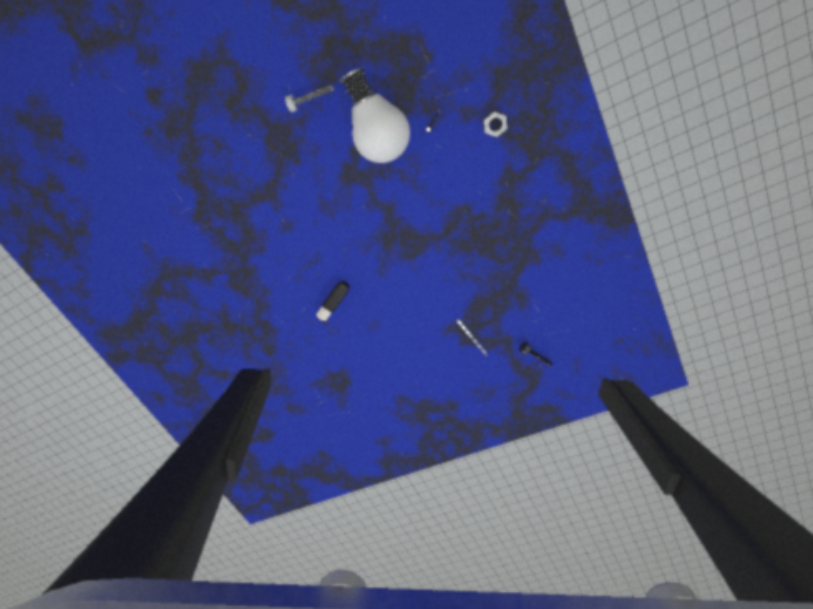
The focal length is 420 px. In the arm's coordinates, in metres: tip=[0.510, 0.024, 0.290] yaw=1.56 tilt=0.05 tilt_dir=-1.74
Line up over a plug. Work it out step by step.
Plug: pixel (334, 299)
Going straight down, the gripper lands at: (413, 155)
Offset right in the picture ≈ -0.078 m
Offset up in the picture ≈ -0.159 m
Picture right, in the arm's axes = (cos(yaw), sin(yaw)) = (cos(1.56), sin(1.56)) = (0.011, 1.000)
Picture up, in the arm's axes = (-sin(yaw), cos(yaw)) = (-1.000, 0.011)
Move = offset right × picture right + offset up × picture up = -0.078 × (0.011, 1.000) + (-0.159) × (-1.000, 0.011) = (0.158, -0.080) m
New position = tip + move = (0.510, 0.024) + (0.158, -0.080) = (0.668, -0.056) m
Length of the move = √(0.158² + (-0.080)²) = 0.177 m
Lined up to begin with (within 0.02 m)? 0.177 ≥ 0.02, so no
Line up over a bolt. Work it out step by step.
Bolt: pixel (307, 97)
Going straight down, the gripper lands at: (413, 155)
Offset right in the picture ≈ -0.102 m
Offset up in the picture ≈ 0.052 m
Picture right, in the arm's axes = (cos(yaw), sin(yaw)) = (cos(1.56), sin(1.56)) = (0.011, 1.000)
Picture up, in the arm's axes = (-sin(yaw), cos(yaw)) = (-1.000, 0.011)
Move = offset right × picture right + offset up × picture up = -0.102 × (0.011, 1.000) + 0.052 × (-1.000, 0.011) = (-0.053, -0.101) m
New position = tip + move = (0.510, 0.024) + (-0.053, -0.101) = (0.457, -0.077) m
Length of the move = √((-0.053)² + (-0.101)²) = 0.114 m
Lined up to begin with (within 0.02 m)? 0.114 ≥ 0.02, so no
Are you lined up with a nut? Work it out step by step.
Nut: pixel (501, 126)
Going straight down, the gripper lands at: (413, 155)
Offset right in the picture ≈ 0.080 m
Offset up in the picture ≈ 0.031 m
Picture right, in the arm's axes = (cos(yaw), sin(yaw)) = (cos(1.56), sin(1.56)) = (0.011, 1.000)
Picture up, in the arm's axes = (-sin(yaw), cos(yaw)) = (-1.000, 0.011)
Move = offset right × picture right + offset up × picture up = 0.080 × (0.011, 1.000) + 0.031 × (-1.000, 0.011) = (-0.030, 0.080) m
New position = tip + move = (0.510, 0.024) + (-0.030, 0.080) = (0.480, 0.104) m
Length of the move = √((-0.030)² + 0.080²) = 0.085 m
Lined up (within 0.02 m)? 0.085 ≥ 0.02, so no
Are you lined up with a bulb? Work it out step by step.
Bulb: pixel (375, 120)
Going straight down, the gripper lands at: (413, 155)
Offset right in the picture ≈ -0.035 m
Offset up in the picture ≈ 0.037 m
Picture right, in the arm's axes = (cos(yaw), sin(yaw)) = (cos(1.56), sin(1.56)) = (0.011, 1.000)
Picture up, in the arm's axes = (-sin(yaw), cos(yaw)) = (-1.000, 0.011)
Move = offset right × picture right + offset up × picture up = -0.035 × (0.011, 1.000) + 0.037 × (-1.000, 0.011) = (-0.037, -0.035) m
New position = tip + move = (0.510, 0.024) + (-0.037, -0.035) = (0.473, -0.011) m
Length of the move = √((-0.037)² + (-0.035)²) = 0.051 m
Lined up (within 0.02 m)? 0.051 ≥ 0.02, so no
